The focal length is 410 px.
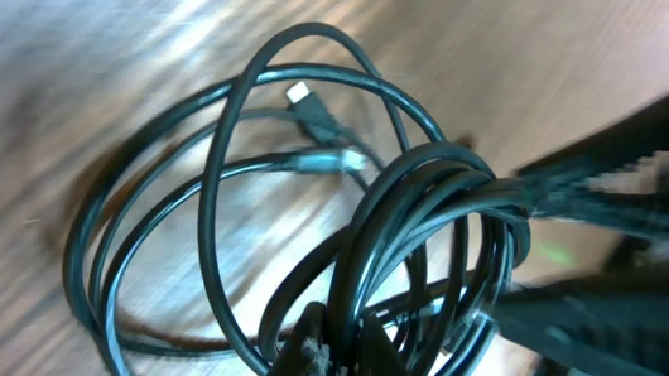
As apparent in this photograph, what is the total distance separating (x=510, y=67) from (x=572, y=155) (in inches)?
4.85

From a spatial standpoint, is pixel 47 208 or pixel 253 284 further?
pixel 253 284

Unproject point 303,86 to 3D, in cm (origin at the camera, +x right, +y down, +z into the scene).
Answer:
(-1.3, -4.2, 17.1)

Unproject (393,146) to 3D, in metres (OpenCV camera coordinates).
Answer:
(0.029, -0.020, 0.204)

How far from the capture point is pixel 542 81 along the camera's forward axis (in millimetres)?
252

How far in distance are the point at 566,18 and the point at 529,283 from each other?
18.8cm

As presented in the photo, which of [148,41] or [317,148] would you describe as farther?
[317,148]

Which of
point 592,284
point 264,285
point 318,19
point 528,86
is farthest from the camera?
point 528,86

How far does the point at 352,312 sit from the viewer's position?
0.277 ft

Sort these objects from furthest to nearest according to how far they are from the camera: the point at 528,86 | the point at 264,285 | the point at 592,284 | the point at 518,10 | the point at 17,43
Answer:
the point at 528,86
the point at 518,10
the point at 264,285
the point at 17,43
the point at 592,284

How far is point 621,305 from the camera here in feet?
0.285

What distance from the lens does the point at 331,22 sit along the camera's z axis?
0.557 ft

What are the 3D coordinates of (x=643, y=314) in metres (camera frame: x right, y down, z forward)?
(0.066, 0.027, 0.085)

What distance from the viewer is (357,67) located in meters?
0.182

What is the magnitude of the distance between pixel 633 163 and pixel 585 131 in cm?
19.8

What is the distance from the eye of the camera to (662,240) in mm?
135

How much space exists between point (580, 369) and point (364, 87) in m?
0.129

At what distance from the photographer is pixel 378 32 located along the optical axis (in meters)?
0.182

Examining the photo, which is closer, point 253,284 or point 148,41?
point 148,41

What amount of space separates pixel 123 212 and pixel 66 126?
3.4cm

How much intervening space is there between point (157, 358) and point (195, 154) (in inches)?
3.38

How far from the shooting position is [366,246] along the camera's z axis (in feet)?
0.295

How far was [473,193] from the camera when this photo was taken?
0.339 ft
